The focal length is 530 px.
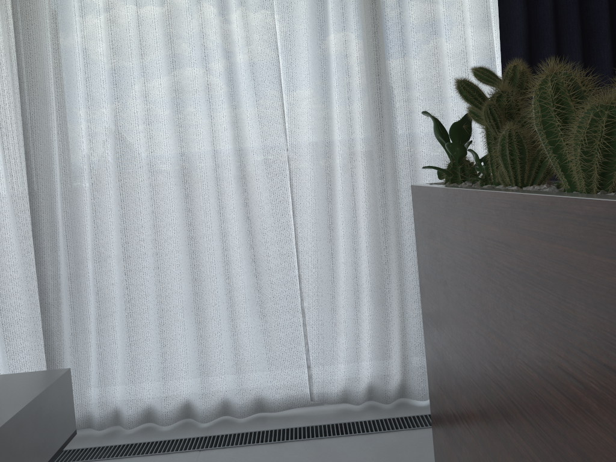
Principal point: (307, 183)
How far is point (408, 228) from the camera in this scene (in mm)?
2281

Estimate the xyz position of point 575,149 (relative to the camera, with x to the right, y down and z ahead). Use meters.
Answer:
(0.34, -0.04, 0.67)

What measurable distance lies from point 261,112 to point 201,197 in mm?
446

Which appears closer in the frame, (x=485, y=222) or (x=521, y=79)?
(x=485, y=222)

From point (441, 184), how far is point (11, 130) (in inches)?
74.1

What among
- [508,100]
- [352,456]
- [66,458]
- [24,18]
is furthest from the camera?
[24,18]

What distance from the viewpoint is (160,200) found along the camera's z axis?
226 cm

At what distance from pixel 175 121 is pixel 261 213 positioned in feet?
1.74

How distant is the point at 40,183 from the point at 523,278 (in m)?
2.06

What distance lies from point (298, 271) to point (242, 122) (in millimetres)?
679

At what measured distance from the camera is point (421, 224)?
1449 millimetres

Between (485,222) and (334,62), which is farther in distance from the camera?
(334,62)

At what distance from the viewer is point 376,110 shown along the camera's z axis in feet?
7.34

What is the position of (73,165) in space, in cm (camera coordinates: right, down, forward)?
(-99, -8, 224)

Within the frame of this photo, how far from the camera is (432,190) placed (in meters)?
1.30

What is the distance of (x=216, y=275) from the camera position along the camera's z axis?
90.5 inches

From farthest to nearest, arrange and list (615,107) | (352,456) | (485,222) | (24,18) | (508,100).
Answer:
(24,18), (352,456), (508,100), (485,222), (615,107)

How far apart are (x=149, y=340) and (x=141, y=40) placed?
1.28 m

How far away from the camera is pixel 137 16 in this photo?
2236 millimetres

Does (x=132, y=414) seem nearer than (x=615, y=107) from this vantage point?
No

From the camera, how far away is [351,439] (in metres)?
2.03

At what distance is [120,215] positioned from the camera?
2.23 meters

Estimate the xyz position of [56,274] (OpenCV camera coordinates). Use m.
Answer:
(-1.08, 0.39, 2.28)
